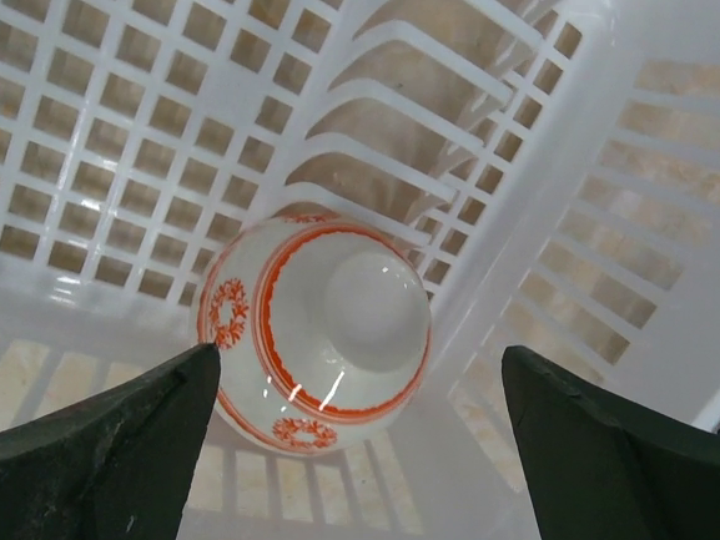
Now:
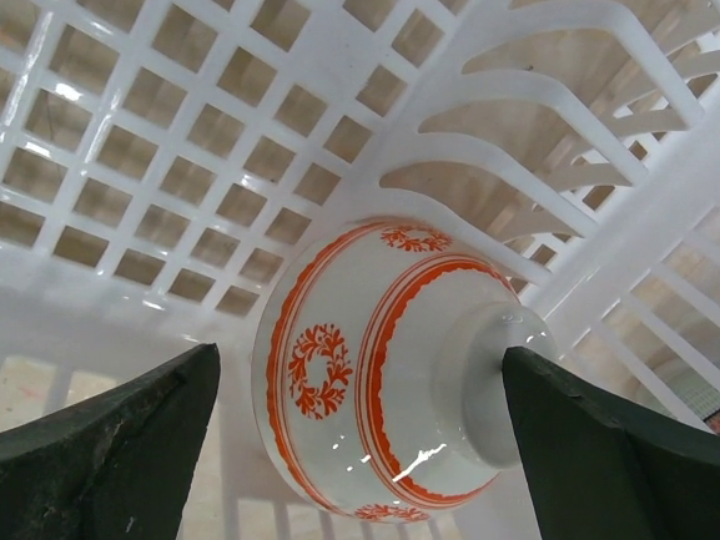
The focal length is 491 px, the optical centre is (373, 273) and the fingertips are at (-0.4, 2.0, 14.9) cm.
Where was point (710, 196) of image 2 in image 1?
[583, 165]
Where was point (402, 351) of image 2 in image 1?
[285, 289]
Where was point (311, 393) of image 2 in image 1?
[222, 330]
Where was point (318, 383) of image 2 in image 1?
[227, 321]
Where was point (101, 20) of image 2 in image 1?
[64, 89]
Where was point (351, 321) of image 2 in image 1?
[248, 272]
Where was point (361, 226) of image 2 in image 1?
[273, 217]
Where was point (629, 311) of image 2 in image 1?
[540, 277]
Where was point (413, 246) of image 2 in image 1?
[302, 220]
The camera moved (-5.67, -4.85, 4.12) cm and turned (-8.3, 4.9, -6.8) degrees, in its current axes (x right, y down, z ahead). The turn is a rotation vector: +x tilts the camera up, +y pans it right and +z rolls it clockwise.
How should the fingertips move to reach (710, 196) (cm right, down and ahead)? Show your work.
In image 1: (583, 165)
Lens distortion: small
Without the rotation = (583, 165) rotated by (8.3, -4.9, 6.8) degrees = (558, 117)
Parallax in x = 558 − 710 = -152 px
Pixels from centre = 558 − 373 = 185 px
Depth = (focal length × move right − pixels from centre × move ahead) ÷ parallax = (491 × (-5.67) − 185 × 4.12) ÷ (-152) = (-2783.97 − 762.2) ÷ (-152) = -3546.17 ÷ (-152) = 23.3 cm
Right of the camera ≈ 16.3 cm
Down from the camera ≈ -3.7 cm
From the fingertips = (right, down, depth) − fingertips = (16.3, -3.7, 23.3) − (-0.4, 2.0, 14.9) = (16.7, -5.7, 8.4) cm
Between the fingers? no
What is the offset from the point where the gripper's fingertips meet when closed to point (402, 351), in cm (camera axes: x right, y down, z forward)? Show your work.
In image 1: (285, 289)
Lens distortion: small
Without the rotation = (285, 289) rotated by (8.3, -4.9, 6.8) degrees = (243, 204)
Parallax in x = 243 − 402 = -159 px
Pixels from centre = 243 − 373 = -130 px
Depth = (focal length × move right − pixels from centre × move ahead) ÷ parallax = (491 × (-5.67) − (-130) × 4.12) ÷ (-159) = (-2783.97 − (-535.6)) ÷ (-159) = -2248.37 ÷ (-159) = 14.1 cm
Right of the camera = (x − centre x) × depth ÷ focal length = (402 − 373) × 14.1 ÷ 491 = 0.8 cm
Down from the camera = (y − centre y) × depth ÷ focal length = (351 − 273) × 14.1 ÷ 491 = 2.2 cm
From the fingertips = (right, down, depth) − fingertips = (0.8, 2.2, 14.1) − (-0.4, 2.0, 14.9) = (1.2, 0.2, -0.8) cm
Between the fingers? yes
